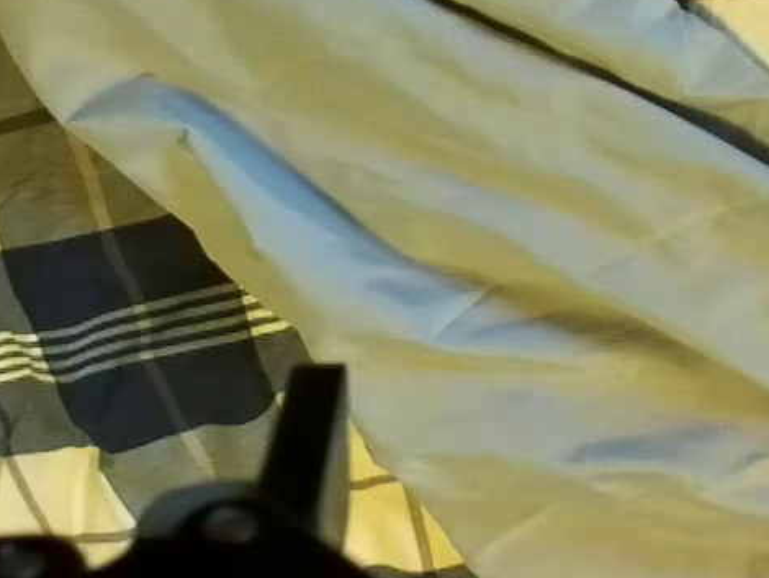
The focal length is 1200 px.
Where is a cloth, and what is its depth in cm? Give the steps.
Location: (498, 169)
Endpoints: (366, 437), (753, 61)
Span in pixels = sqrt((753 - 366)^2 + (437 - 61)^2) = 540 px
Physical span ≈ 32.3 cm
Distance = focal length * physical span / span in pixels = 1200 * 32.3 / 540 = 71.8 cm
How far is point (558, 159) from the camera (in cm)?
66.7
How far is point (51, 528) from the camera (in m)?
0.917
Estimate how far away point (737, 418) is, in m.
0.726
